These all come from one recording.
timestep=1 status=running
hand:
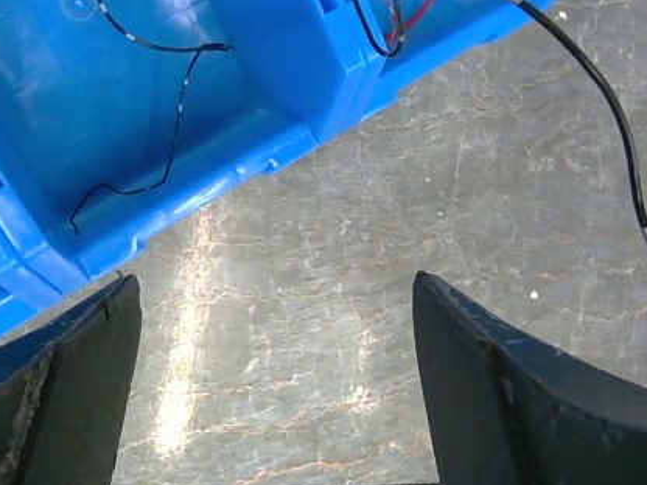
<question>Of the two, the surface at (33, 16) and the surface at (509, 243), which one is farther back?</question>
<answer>the surface at (509, 243)</answer>
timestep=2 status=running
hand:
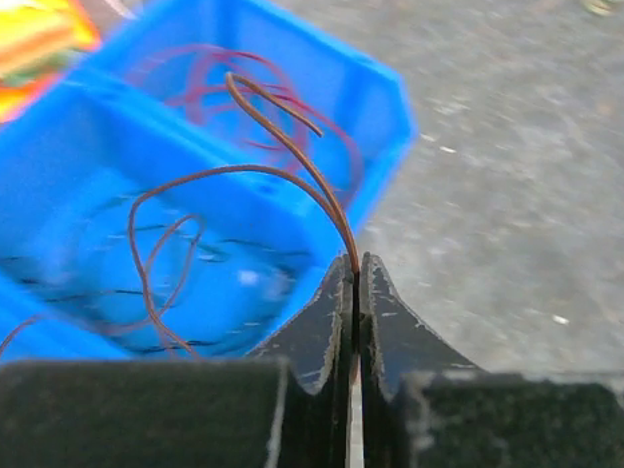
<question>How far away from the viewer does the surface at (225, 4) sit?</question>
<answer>46 cm</answer>
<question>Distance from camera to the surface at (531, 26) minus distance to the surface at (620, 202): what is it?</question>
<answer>10 cm</answer>
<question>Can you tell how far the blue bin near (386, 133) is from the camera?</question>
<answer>47 cm</answer>
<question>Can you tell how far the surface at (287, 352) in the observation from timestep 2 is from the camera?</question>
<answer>8 cm</answer>
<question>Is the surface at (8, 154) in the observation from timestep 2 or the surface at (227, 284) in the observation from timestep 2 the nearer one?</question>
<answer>the surface at (8, 154) in the observation from timestep 2</answer>
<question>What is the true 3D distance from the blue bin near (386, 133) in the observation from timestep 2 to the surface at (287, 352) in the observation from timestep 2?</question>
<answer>40 cm</answer>
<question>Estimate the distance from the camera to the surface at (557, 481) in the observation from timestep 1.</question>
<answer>7 cm</answer>
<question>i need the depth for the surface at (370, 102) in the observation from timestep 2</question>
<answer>45 cm</answer>
